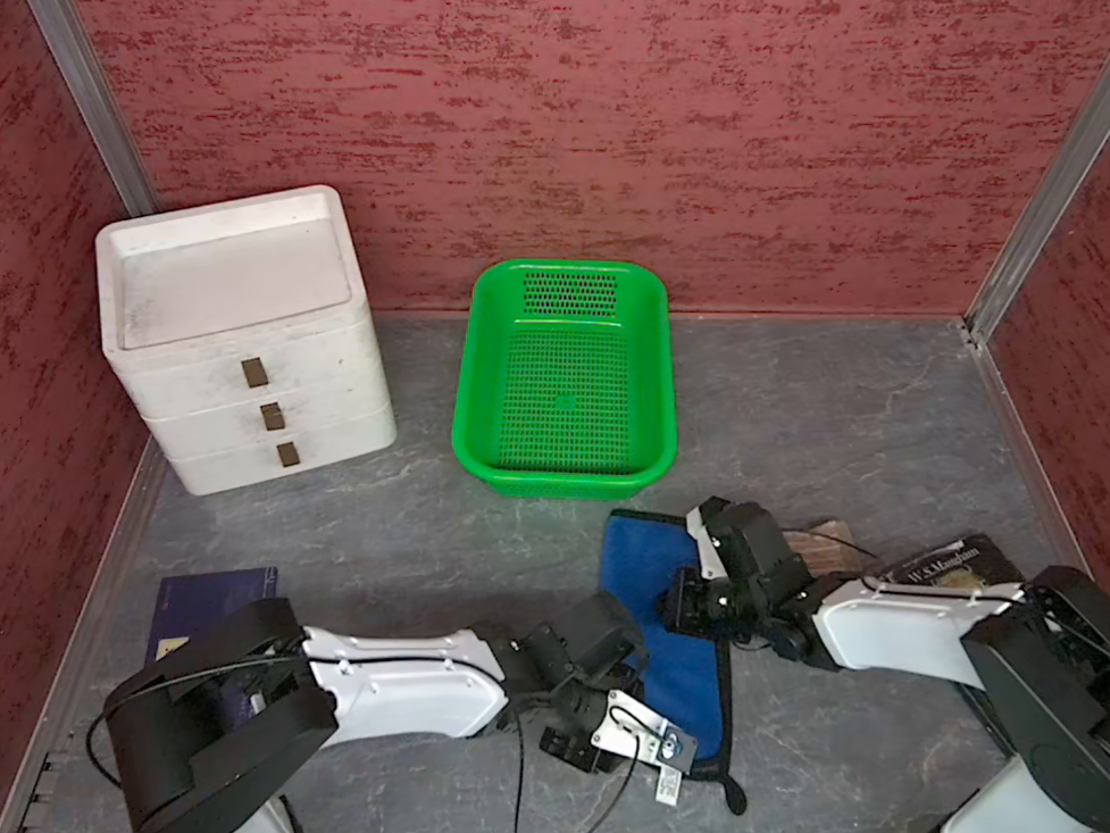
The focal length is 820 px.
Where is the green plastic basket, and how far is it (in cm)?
(566, 373), 115.2 cm
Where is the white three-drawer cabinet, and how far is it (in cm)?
(242, 328), 88.0 cm
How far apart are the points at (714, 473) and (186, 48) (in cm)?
81.2
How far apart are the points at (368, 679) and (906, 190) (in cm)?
94.3
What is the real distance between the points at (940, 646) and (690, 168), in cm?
68.9
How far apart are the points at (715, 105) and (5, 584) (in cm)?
94.4
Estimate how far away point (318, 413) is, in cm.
97.6
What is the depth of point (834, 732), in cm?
86.4
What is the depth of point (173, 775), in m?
0.45
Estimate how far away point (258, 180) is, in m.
1.09
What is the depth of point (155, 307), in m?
0.91
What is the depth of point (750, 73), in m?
0.96
